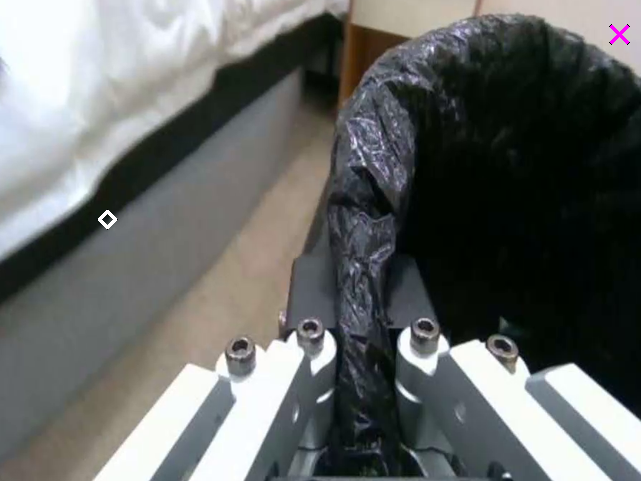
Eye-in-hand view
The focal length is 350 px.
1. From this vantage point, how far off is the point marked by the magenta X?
1.206 m.
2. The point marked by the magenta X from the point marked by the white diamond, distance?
1.586 m.
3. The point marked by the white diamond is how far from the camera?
0.486 m.
